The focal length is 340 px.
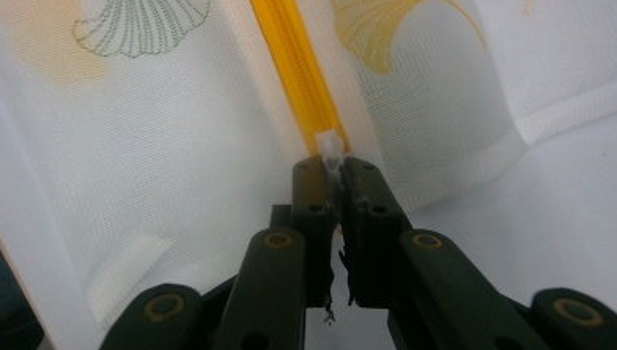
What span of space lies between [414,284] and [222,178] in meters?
0.08

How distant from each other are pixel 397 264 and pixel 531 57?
0.348 ft

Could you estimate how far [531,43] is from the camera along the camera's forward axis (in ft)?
0.42

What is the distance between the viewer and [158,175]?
122 millimetres

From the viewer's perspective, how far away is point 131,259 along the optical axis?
4.91 inches

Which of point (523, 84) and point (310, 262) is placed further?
point (523, 84)

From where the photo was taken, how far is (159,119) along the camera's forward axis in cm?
11.9

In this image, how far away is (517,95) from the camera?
0.429ft

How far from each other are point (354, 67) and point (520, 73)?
2.50 inches

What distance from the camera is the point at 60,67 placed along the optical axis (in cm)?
11.3

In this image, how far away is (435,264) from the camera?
65 mm

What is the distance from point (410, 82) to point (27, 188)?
0.468 feet

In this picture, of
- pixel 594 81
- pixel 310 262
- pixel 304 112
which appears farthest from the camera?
pixel 594 81

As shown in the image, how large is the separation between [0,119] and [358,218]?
0.13 m

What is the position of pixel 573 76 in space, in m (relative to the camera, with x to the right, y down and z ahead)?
(0.101, -0.037, 0.132)

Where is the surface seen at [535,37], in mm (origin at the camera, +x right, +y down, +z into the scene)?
(85, -51, 129)

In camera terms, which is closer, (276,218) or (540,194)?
(276,218)

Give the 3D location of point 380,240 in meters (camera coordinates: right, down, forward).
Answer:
(0.016, 0.014, 0.076)

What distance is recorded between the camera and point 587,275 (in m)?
0.14

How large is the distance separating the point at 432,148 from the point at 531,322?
7.8 cm

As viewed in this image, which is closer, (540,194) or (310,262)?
(310,262)

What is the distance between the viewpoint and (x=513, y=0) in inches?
4.98

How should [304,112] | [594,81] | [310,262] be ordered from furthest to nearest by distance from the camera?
[594,81] > [304,112] > [310,262]
